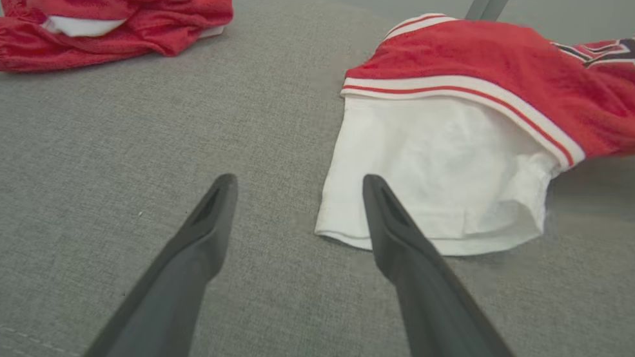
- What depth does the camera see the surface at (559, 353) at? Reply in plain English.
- 160mm, roughly.
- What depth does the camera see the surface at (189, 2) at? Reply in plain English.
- 229mm, roughly.
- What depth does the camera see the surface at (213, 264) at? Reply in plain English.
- 82mm, roughly.
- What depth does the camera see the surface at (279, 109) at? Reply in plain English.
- 221mm, roughly.
